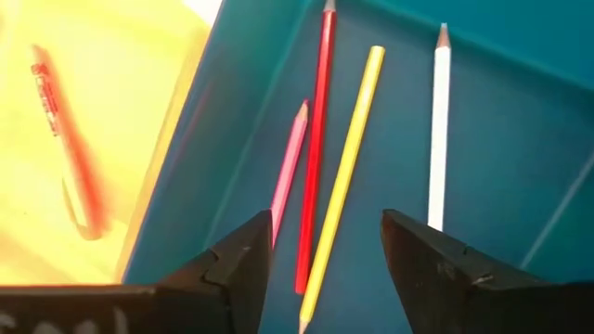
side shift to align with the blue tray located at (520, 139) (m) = right: 0.10
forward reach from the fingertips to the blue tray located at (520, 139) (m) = 0.05
